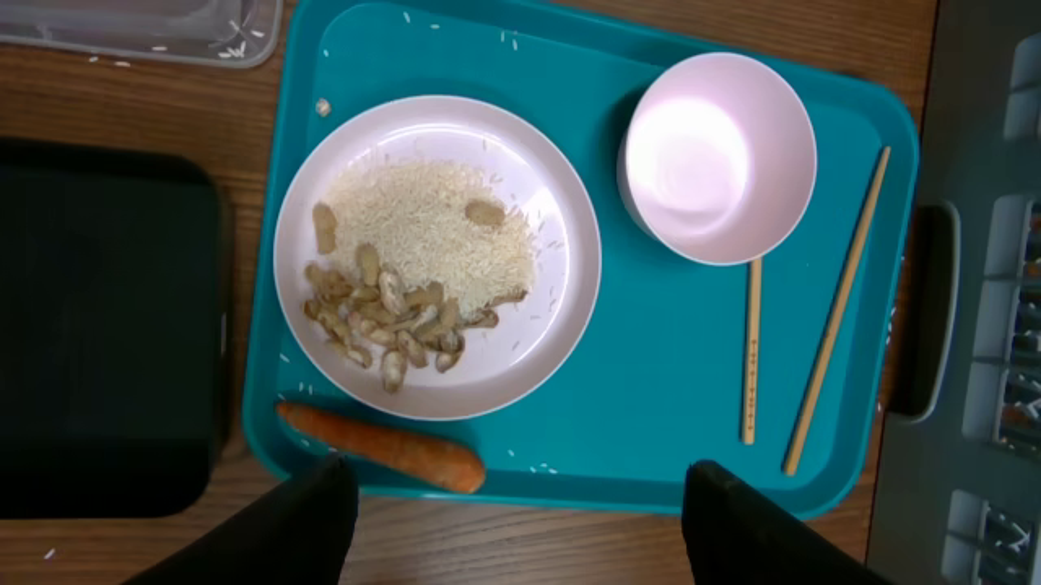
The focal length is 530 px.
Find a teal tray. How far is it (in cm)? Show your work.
Location: (635, 413)
Endpoints: (264, 223), (890, 304)
Span in pixels = √((890 − 264)² + (304 − 223)²) = 631 px
True span ≈ 41.0 cm
Distance = focal length × true span ÷ span in pixels = 530 × 41.0 ÷ 631 = 34.4 cm
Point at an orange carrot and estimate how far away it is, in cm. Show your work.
Location: (428, 457)
Endpoints: (279, 403), (484, 478)
Span in pixels = √((484 − 279)² + (478 − 403)²) = 218 px
True span ≈ 12.7 cm
Distance = focal length × true span ÷ span in pixels = 530 × 12.7 ÷ 218 = 30.9 cm
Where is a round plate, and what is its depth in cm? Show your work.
Location: (431, 127)
Endpoints: (275, 257), (599, 257)
Span in pixels = 599 − 275 = 324 px
True span ≈ 18.5 cm
Distance = focal length × true span ÷ span in pixels = 530 × 18.5 ÷ 324 = 30.3 cm
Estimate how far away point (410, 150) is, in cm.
30.7
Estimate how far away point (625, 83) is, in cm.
33.4
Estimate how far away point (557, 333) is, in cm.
32.8
